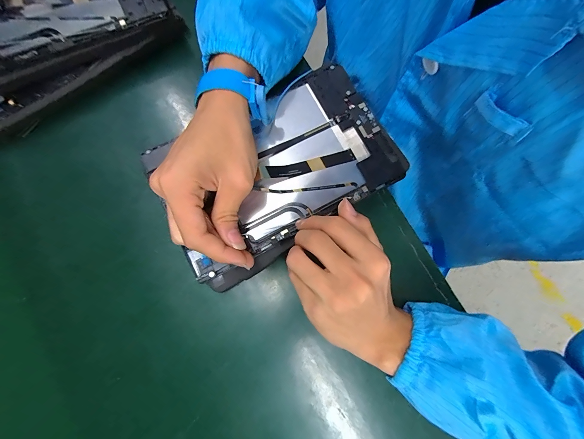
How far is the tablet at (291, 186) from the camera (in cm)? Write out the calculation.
Endpoints: (184, 255), (382, 126)
Real span ≈ 24.9 cm
Span in the image = √((382 − 184)² + (255 − 126)²) = 236 px
Focal length ≈ 260 px
Depth = focal length × real span ÷ span in the image = 260 × 24.9 ÷ 236 = 27.4 cm
